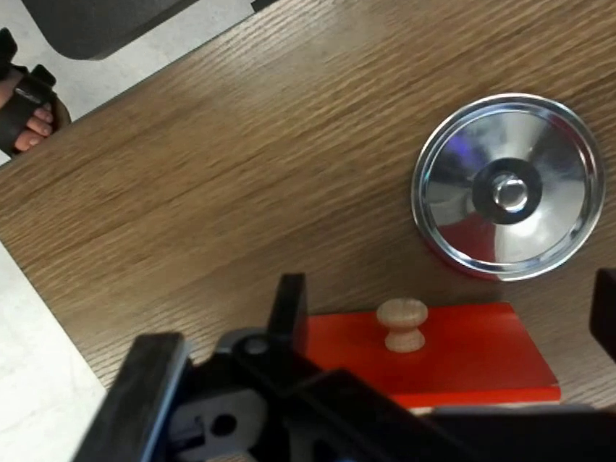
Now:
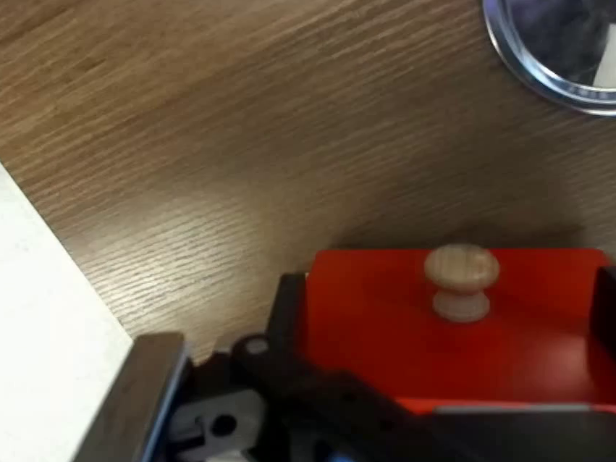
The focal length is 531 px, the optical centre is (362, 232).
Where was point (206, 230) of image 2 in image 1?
hidden
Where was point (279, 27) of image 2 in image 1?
[276, 226]
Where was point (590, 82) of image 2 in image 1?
[488, 255]
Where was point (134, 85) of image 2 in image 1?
[170, 266]
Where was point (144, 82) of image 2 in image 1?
[177, 264]
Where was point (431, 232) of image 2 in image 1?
hidden
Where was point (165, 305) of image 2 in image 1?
hidden
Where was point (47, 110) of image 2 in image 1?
[102, 285]
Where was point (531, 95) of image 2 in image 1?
[451, 263]
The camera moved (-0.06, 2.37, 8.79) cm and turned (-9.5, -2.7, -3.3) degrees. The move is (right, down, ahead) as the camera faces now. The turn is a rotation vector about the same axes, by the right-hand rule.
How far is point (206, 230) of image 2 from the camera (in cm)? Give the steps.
In image 1: hidden, so can't triangulate
Depth by eye ≈ 24.8 cm
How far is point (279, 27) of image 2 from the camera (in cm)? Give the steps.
In image 1: (276, 226)
Lens distortion: small
Without the rotation = (276, 226) rotated by (9.5, 2.7, 3.3) degrees = (303, 133)
Disparity in y = 133 - 27 = 106 px
Pixels from centre = 133 - 232 = -99 px
Depth = (focal length * move down - pixels from centre * move ahead) / disparity = (531 * 2.37 - (-99) * 8.79) / 106 = (1258.47 - (-870.21)) / 106 = 2128.68 / 106 = 20.1 cm
